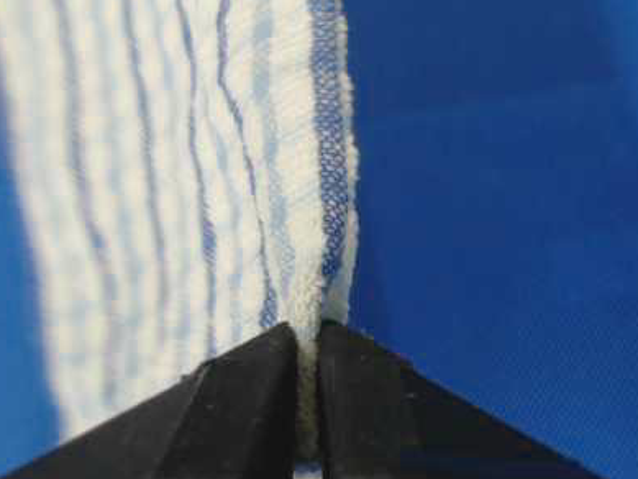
[request] the camera and point [576, 235] more than 20 cm apart? Answer yes or no.
[reply] yes
[request] Along the viewing direction, how far away is point [456, 72]? Measure in cm. No need to be exact. Just the number.
[reply] 30
[request] What's the range from the camera to point [18, 92]? Measure in cm. No need to be exact. Just the number.
[reply] 30
